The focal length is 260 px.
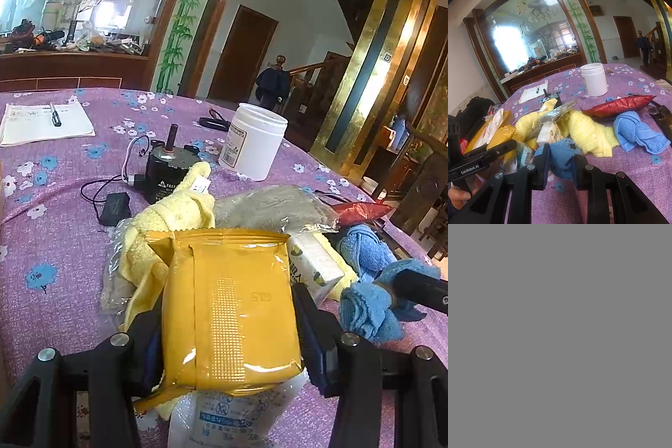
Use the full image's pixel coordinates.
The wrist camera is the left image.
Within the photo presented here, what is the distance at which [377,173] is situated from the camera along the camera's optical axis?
245.5 centimetres

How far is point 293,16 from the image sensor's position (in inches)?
147.95

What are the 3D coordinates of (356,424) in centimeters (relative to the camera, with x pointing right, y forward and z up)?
(3.1, 4.2, -4.9)

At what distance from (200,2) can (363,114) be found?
62.65 inches

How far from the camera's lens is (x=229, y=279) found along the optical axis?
9.4 cm

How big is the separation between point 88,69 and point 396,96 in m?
2.381

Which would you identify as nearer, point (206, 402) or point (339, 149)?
point (206, 402)

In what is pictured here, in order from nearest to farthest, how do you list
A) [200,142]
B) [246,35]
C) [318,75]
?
[200,142] < [318,75] < [246,35]

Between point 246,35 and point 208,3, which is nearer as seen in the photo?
point 208,3

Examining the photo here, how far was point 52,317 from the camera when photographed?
0.473ft

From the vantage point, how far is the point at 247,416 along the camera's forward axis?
0.096 metres

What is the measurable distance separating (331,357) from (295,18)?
5671 mm

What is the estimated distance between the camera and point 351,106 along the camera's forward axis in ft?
6.323

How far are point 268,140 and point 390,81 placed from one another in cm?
212.7

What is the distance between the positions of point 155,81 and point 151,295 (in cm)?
140.3

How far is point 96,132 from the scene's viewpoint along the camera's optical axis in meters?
0.388

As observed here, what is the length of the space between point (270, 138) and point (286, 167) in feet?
0.522

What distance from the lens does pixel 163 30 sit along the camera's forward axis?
960mm

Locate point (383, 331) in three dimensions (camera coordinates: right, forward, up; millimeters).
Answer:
(98, 129, -68)

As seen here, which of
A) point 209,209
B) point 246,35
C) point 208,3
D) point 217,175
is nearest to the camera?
point 209,209

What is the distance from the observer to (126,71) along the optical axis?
986 mm

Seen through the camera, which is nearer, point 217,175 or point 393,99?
point 217,175

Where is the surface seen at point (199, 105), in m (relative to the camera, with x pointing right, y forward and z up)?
(-0.072, 0.678, 0.335)
